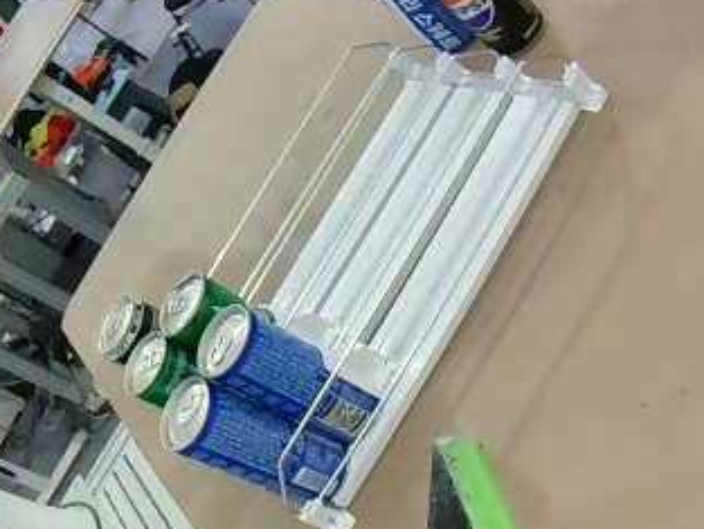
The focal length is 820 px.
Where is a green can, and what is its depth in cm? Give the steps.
Position in the image: (160, 368)
Opposite edges: (132, 393), (178, 347)
Apparent span = √((178 − 132)² + (393 − 347)²) = 65 px
Real span ≈ 4.9 cm
Depth = focal length × real span ÷ apparent span = 820 × 4.9 ÷ 65 = 61.8 cm
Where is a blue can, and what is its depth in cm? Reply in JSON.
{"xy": [214, 428], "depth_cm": 51.3}
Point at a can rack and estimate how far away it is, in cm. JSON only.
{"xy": [381, 255], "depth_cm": 67.0}
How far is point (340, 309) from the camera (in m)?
0.680
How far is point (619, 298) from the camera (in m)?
0.480
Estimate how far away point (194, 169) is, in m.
1.057
